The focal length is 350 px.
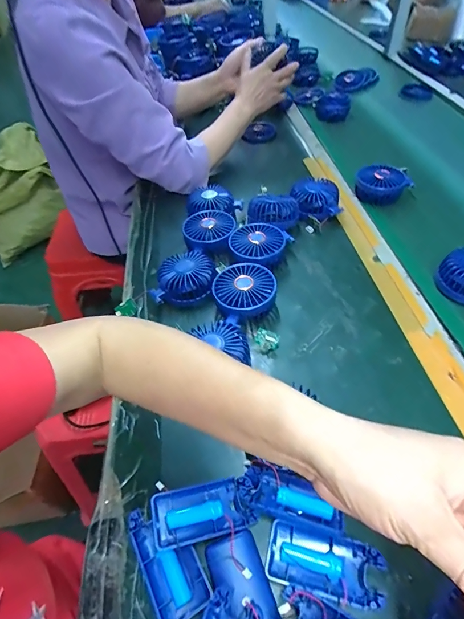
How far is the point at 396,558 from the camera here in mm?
303

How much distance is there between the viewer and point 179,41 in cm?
90.6

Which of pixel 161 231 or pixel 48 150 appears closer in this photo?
pixel 161 231

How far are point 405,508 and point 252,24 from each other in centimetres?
105.9

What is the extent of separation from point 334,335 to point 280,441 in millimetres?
266

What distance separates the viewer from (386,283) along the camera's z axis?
0.507m

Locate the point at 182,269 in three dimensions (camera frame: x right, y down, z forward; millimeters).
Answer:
(-72, -57, 509)

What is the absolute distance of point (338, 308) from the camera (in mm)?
490

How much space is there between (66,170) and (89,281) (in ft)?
0.942

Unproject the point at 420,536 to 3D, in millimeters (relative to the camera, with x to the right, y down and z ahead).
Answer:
(92, 110, 170)

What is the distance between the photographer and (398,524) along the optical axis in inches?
6.85

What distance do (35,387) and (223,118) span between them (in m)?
0.643

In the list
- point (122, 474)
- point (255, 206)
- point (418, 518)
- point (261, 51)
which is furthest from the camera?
point (261, 51)

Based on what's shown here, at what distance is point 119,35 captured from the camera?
585 millimetres

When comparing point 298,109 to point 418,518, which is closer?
point 418,518

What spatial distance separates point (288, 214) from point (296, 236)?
38mm

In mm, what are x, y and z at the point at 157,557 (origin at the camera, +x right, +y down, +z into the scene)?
(-65, 217, 307)

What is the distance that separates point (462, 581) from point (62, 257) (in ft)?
3.191

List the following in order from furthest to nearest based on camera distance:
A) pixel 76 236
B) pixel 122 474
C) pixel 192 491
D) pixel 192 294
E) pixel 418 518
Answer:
pixel 76 236 → pixel 192 294 → pixel 122 474 → pixel 192 491 → pixel 418 518

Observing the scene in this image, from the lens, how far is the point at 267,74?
70.8 cm

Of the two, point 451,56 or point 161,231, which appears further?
point 451,56

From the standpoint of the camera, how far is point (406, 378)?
1.362 ft

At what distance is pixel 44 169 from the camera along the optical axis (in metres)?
1.360
